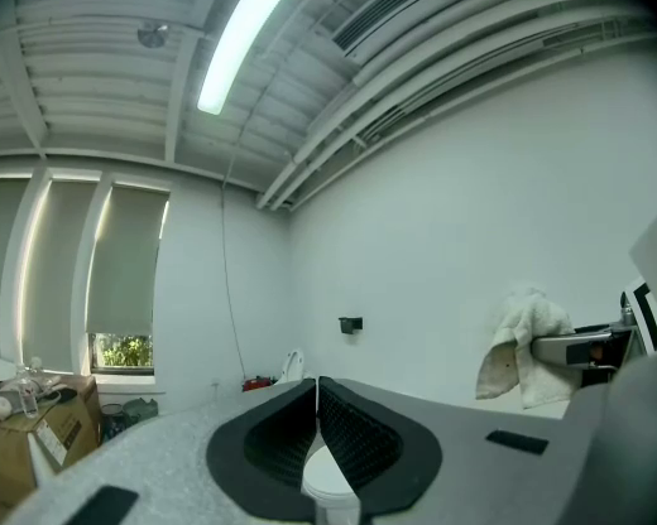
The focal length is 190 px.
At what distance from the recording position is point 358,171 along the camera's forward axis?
174.6 centimetres

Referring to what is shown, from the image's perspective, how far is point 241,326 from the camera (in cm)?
189.1

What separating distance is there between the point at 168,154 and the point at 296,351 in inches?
91.56

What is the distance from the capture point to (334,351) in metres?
1.640

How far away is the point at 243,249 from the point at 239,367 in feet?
4.479

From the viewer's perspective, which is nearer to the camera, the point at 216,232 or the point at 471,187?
the point at 471,187

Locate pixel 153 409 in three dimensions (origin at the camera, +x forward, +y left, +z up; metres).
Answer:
(0.937, 1.476, -1.222)

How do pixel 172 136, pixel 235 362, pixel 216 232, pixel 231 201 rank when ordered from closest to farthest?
pixel 172 136
pixel 235 362
pixel 216 232
pixel 231 201

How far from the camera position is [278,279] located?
2305 mm

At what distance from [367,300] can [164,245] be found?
2.025 meters

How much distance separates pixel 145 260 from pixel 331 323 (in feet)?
6.508

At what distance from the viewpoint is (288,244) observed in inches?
99.11

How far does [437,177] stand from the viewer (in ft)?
3.902

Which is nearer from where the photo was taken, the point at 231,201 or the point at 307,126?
the point at 307,126

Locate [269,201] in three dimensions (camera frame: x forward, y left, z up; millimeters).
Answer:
(2373, 748, 809)

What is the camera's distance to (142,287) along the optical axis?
1.367 m

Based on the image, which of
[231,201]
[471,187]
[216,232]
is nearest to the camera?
[471,187]

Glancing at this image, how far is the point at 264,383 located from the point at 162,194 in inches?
92.72

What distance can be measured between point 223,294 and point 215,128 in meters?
1.719

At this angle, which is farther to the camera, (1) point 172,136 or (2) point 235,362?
(2) point 235,362

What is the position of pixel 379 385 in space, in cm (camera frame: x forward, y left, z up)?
(124.9, -40.5, -91.8)

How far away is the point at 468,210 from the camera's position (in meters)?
1.024

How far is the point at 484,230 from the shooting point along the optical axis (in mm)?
942
